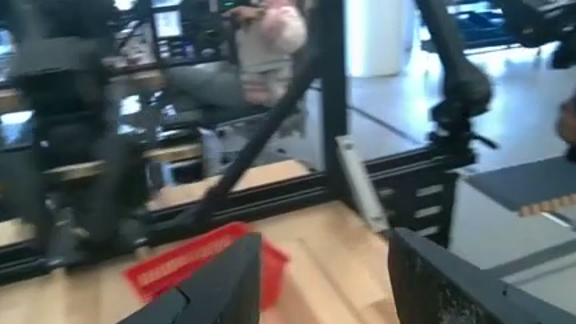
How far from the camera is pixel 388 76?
178.16 inches

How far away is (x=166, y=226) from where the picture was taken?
61.4 cm

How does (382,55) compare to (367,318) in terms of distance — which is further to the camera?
(382,55)

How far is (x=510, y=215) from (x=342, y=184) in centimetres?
176.8

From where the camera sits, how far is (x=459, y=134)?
754 mm

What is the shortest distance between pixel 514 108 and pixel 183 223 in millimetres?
3639

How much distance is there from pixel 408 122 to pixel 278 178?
2.70 metres

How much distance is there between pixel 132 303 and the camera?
504 mm

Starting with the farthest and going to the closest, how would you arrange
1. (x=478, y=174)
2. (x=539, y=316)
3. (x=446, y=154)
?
(x=478, y=174) > (x=446, y=154) > (x=539, y=316)

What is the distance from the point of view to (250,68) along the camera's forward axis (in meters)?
1.99

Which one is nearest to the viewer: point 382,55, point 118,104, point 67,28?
point 118,104

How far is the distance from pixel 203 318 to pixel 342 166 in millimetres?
610

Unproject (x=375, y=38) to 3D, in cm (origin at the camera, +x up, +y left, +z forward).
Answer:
(120.2, -84.9, 421.4)

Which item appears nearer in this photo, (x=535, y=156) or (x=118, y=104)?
(x=118, y=104)

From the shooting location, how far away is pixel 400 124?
127.37 inches

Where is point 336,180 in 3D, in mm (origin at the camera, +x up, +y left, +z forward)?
(-30, -77, 681)

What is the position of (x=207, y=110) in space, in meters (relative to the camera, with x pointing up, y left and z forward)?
(0.263, 0.409, 2.207)

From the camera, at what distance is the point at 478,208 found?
218.6 centimetres

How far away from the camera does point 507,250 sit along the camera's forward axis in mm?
1846

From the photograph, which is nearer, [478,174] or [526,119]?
[478,174]

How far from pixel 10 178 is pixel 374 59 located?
4248 mm

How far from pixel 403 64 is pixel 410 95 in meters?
0.59

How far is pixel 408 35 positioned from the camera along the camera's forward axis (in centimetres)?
429.3
